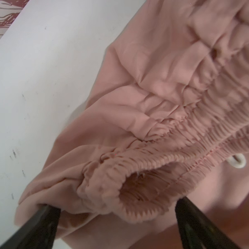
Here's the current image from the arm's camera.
Measure how far the white drawstring seen at (237,162) is from the gripper's fingertips. Use centimeters. No need to be exact. Just the number.
Answer: 10
